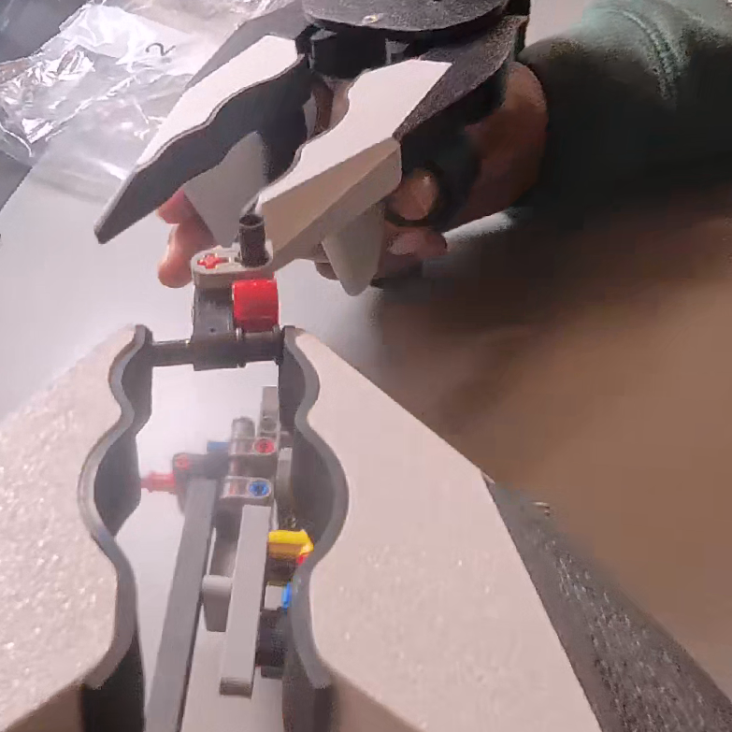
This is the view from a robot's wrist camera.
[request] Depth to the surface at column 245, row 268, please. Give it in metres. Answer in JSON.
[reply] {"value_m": 0.143}
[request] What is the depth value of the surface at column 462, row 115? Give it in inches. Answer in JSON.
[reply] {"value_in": 9.4}
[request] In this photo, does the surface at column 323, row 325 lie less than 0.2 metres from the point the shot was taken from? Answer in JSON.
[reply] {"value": false}
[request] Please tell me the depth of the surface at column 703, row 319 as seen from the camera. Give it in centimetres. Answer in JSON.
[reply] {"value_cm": 31.5}
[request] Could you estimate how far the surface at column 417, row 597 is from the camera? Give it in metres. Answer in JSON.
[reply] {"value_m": 0.081}
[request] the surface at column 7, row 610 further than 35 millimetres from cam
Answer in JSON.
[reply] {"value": true}
